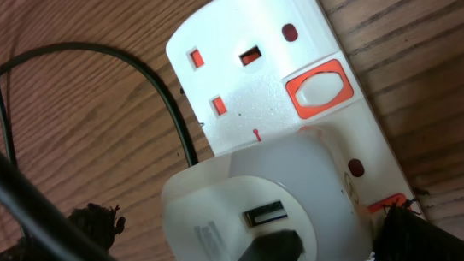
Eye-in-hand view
**The orange-framed switch at [318, 88] - right of the hand or not?**
Yes

**The gripper tips — how far from the white adapter at [261, 197]? Report lengths in centimetres.**
2.2cm

**Please estimate how far the orange-framed switch at [318, 88] lies ahead of the gripper tips along its pointing axis. Report lengths in centimetres.**
2.5cm

**For the hand to aim right at the orange-framed switch at [318, 88], up or down according to its camera?**
Up

